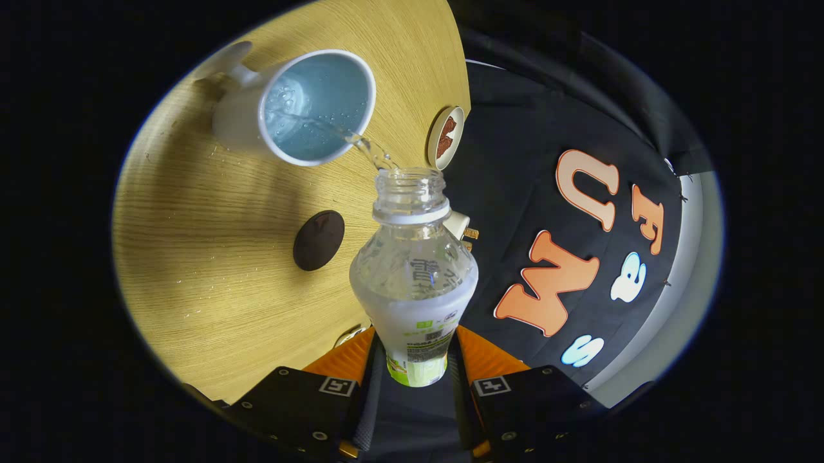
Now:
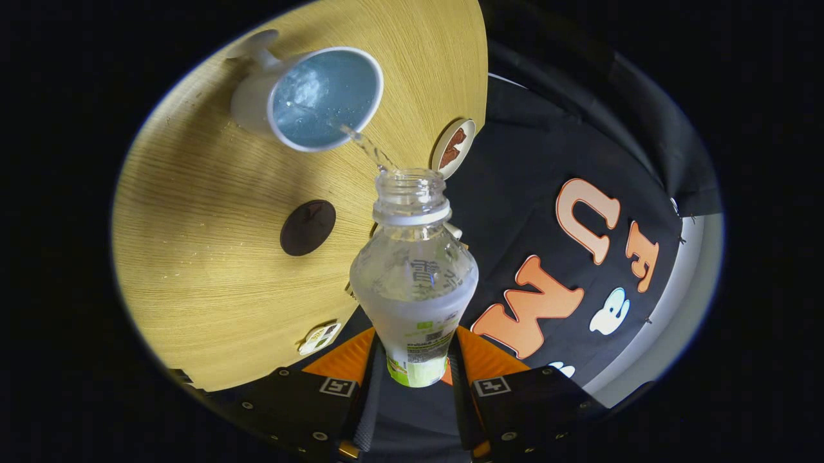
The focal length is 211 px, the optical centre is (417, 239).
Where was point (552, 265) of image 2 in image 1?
[563, 238]
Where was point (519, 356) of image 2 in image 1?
[544, 335]
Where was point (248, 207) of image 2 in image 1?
[255, 231]
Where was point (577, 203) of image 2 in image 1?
[576, 173]
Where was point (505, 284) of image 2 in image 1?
[520, 263]
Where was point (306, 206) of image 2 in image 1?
[313, 219]
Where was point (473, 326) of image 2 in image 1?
[496, 310]
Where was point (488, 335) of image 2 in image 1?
[512, 317]
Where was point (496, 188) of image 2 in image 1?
[495, 170]
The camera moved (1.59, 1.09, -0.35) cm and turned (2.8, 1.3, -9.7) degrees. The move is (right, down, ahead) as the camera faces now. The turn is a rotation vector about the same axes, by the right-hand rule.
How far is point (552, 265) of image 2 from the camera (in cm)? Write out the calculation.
Match in image 1: (563, 238)
Lens distortion: too large to triangulate
Estimated depth ≈ 59.7 cm
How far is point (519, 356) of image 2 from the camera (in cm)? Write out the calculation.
Match in image 1: (544, 335)
Lens distortion: too large to triangulate
Estimated depth ≈ 57.3 cm
